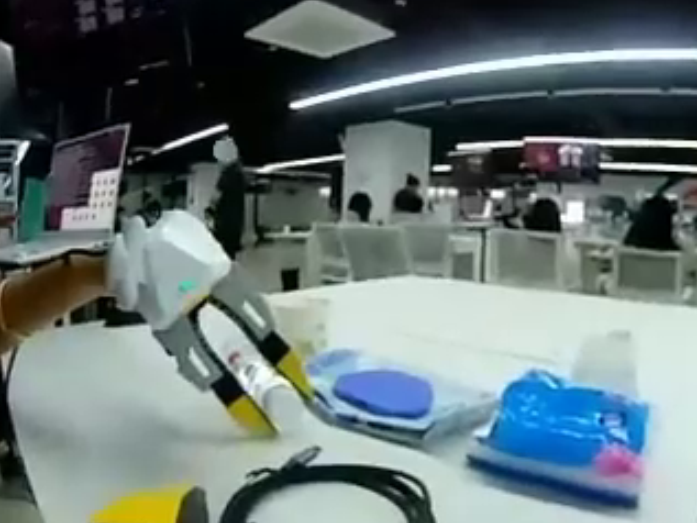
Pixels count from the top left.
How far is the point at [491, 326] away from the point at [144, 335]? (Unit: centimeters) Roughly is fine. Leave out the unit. 61
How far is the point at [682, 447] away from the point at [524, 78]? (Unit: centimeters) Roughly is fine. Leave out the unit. 530
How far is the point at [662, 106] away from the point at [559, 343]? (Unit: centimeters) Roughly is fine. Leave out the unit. 530
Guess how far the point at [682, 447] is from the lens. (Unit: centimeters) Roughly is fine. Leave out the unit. 30
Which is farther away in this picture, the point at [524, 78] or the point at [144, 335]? point at [524, 78]
